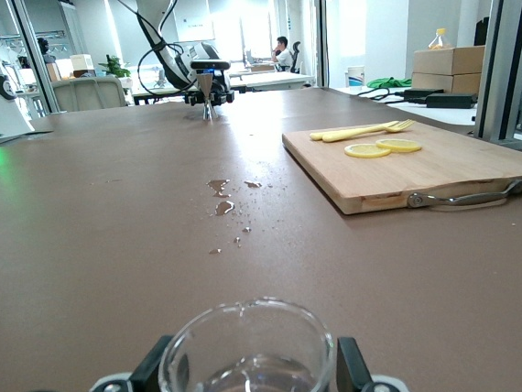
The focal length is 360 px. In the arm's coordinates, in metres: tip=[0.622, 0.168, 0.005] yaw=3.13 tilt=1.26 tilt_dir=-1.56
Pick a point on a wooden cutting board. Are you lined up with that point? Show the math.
Wooden cutting board: at (456, 165)
Where the gripper would land if it went straight down: (264, 369)
Error right in the image ≈ 0.200 m
Error up in the image ≈ 0.243 m
Image right, in the arm's axes = (cos(yaw), sin(yaw)) = (cos(3.13), sin(3.13)) = (-1.000, 0.012)
Image up, in the arm's axes = (-sin(yaw), cos(yaw)) = (-0.012, -1.000)
Move = error right * image right + error up * image up = 0.200 * (-1.000, 0.012) + 0.243 * (-0.012, -1.000) = (-0.203, -0.241) m
New position = tip + move = (0.622, 0.168) + (-0.203, -0.241) = (0.419, -0.073) m
Length of the move = sqrt((-0.203)^2 + (-0.241)^2) = 0.315 m
Lined up (within 0.02 m)? 0.315 >= 0.02, so no
